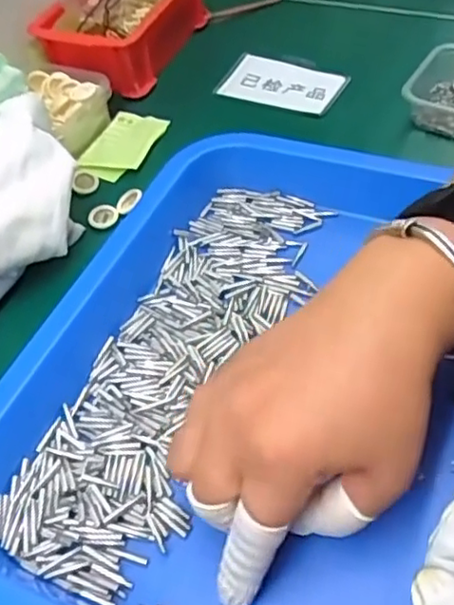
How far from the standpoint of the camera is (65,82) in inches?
19.08

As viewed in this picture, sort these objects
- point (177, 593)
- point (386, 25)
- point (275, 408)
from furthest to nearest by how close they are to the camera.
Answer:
point (386, 25) > point (177, 593) > point (275, 408)

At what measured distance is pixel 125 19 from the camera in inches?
20.67

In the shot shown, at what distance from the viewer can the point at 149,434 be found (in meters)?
0.320

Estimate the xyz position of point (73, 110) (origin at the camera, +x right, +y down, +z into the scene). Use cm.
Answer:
(-11.1, -14.0, 46.4)

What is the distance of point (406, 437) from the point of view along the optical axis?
235 mm

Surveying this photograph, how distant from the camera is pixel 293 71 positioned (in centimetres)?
51.1

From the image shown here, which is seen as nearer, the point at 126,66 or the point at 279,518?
the point at 279,518

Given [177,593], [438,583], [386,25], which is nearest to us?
[438,583]

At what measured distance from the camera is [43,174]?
38.4 centimetres

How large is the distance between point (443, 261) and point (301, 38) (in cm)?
43.9

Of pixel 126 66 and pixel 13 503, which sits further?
pixel 126 66

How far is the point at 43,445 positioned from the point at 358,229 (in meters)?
0.221

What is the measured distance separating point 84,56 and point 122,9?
2.43 inches

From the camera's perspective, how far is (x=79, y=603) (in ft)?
0.906

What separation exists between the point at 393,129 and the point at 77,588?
0.355 m

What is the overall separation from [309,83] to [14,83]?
22.7 centimetres

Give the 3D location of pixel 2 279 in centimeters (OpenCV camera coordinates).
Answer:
(-13.1, -1.4, 38.3)

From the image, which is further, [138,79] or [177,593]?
[138,79]

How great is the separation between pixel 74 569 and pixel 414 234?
0.201 meters

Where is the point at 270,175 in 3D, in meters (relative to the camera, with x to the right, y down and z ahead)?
(0.028, -0.084, 0.416)

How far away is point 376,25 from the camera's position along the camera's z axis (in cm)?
58.3

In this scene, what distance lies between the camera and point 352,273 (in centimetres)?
26.8
